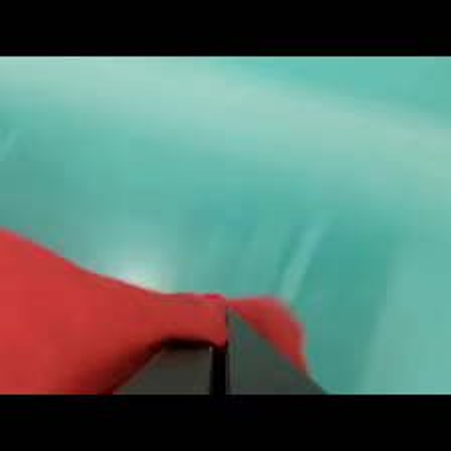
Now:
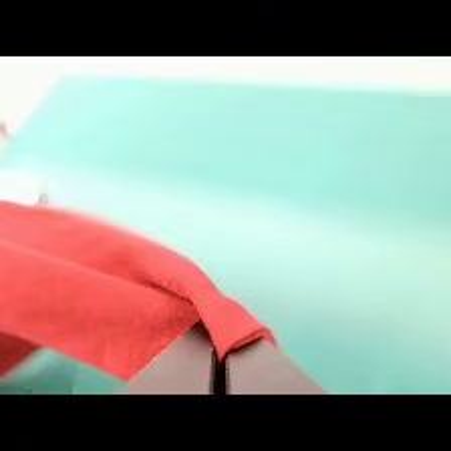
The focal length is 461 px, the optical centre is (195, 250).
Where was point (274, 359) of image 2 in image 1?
on the gripper
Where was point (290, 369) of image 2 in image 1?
on the gripper
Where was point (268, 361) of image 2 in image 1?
on the gripper
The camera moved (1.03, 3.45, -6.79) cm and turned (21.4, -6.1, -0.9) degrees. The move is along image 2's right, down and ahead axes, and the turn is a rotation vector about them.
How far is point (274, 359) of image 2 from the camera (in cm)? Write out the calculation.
Match in image 1: it moves with the camera, so can't triangulate
Depth by eye ≈ 12.4 cm
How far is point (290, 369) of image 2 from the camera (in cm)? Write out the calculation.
Match in image 1: it moves with the camera, so can't triangulate
Depth by eye ≈ 11.6 cm
